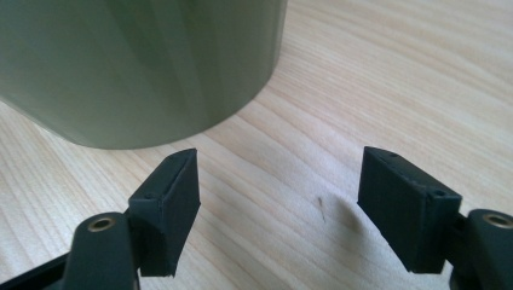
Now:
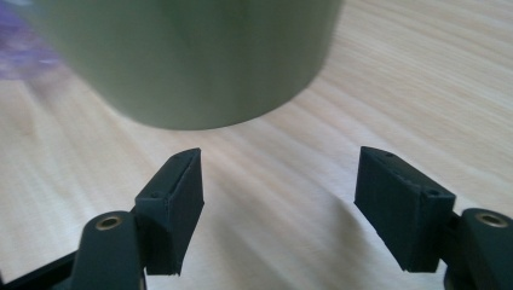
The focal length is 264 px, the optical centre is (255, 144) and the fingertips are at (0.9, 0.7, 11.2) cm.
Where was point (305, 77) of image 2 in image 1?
[255, 88]
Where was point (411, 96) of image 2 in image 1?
[360, 106]
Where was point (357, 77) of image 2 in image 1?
[304, 87]
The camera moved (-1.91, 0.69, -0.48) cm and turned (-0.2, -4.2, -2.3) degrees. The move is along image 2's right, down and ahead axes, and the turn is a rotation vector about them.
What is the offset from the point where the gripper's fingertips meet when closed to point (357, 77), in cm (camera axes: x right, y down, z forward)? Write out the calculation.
Same point in image 1: (304, 87)
Lens distortion: small
Corrected for the turn = (304, 87) rotated by (0.2, 4.2, 2.3) degrees = (327, 88)
Parallax in x = 327 - 357 = -30 px
Pixels from centre = 327 - 255 = 72 px
Depth = (focal length * move right - pixels from centre * move ahead) / parallax = (264 * (-1.91) - 72 * (-0.48)) / (-30) = (-504.24 - (-34.56)) / (-30) = -469.68 / (-30) = 15.7 cm
Right of the camera = (x - centre x) * depth / focal length = (357 - 255) * 15.7 / 264 = 6.1 cm
Down from the camera = (y - centre y) * depth / focal length = (77 - 144) * 15.7 / 264 = -4.0 cm
Offset = (right, down, depth) - fingertips = (6.1, -4.0, 15.7) - (0.9, 0.7, 11.2) = (5.2, -4.7, 4.5) cm
Would closing now pinch that exact spot? no
